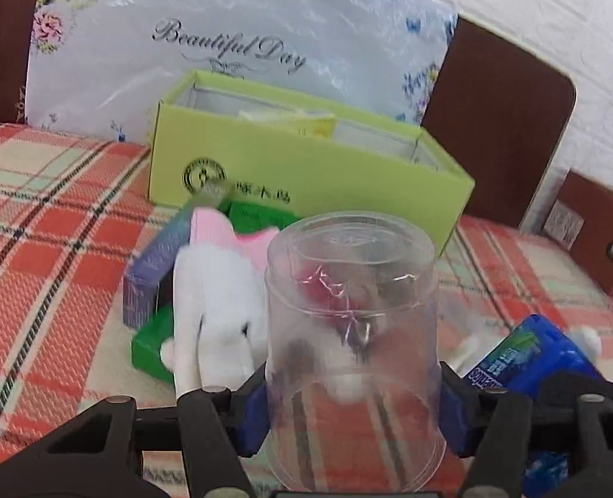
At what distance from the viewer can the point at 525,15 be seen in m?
0.46

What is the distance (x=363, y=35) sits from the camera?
44.5 centimetres

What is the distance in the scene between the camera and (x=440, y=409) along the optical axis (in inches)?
4.68

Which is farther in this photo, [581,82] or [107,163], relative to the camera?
[581,82]

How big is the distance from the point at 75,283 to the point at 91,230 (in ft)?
0.20

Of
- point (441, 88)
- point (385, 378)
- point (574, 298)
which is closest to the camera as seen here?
point (385, 378)

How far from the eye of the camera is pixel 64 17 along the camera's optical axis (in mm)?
390

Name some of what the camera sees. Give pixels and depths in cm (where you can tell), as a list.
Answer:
- purple box (155, 272): 23.0 cm
- clear plastic cup (354, 337)
- green packet (155, 343): 21.1 cm

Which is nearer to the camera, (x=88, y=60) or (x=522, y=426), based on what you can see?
(x=522, y=426)

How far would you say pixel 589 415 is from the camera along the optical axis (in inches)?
3.02

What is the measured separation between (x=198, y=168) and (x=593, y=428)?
32.8 cm

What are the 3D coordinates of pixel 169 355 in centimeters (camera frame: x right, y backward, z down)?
(-6.4, -19.2, 4.8)

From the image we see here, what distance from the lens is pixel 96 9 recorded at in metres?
0.39

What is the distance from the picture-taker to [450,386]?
0.12 m

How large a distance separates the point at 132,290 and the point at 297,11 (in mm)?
351

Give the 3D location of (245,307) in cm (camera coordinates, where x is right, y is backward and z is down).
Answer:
(-2.9, -20.3, 2.7)

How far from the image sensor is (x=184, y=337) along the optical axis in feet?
0.60

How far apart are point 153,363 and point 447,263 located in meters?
0.31
